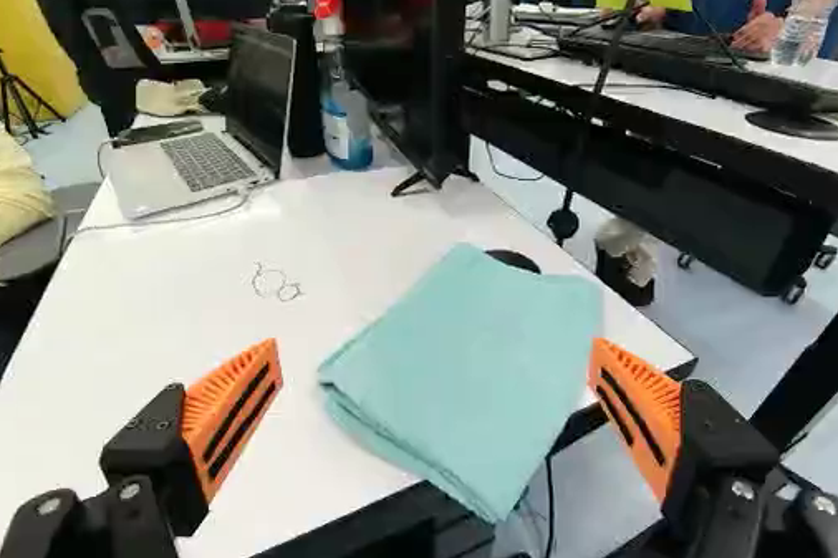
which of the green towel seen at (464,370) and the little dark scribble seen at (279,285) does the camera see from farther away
The little dark scribble is further away.
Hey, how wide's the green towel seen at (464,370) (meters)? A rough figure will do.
Looks like 0.19 m.
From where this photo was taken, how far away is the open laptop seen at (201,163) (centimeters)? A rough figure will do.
It's about 71 cm away.
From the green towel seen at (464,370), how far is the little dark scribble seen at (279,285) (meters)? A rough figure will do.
I get 0.24 m.
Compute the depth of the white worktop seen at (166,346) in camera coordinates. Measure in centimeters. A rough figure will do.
Its depth is about 38 cm.
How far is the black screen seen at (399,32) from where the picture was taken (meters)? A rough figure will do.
Its depth is about 0.55 m.
